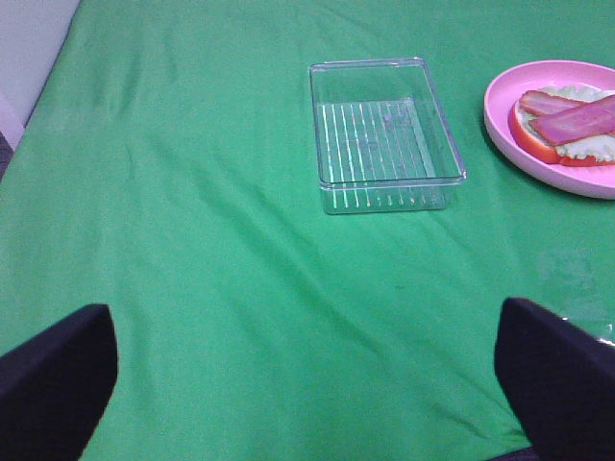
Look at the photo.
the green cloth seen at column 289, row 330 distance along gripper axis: 0.223 m
